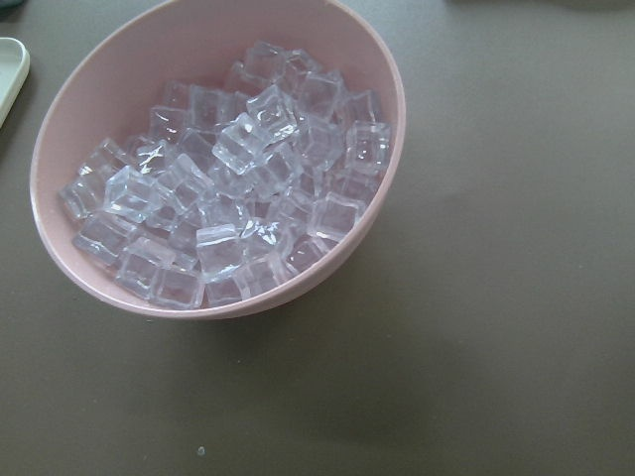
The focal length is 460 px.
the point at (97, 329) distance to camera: 32.4 centimeters
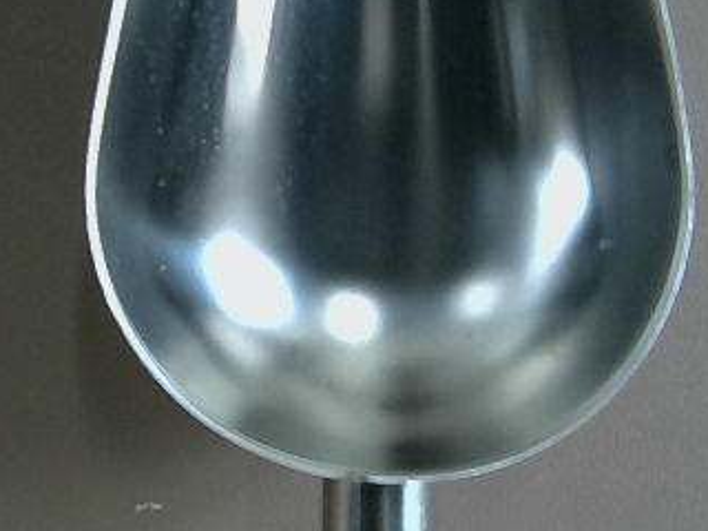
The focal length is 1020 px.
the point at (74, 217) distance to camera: 20.2 centimeters
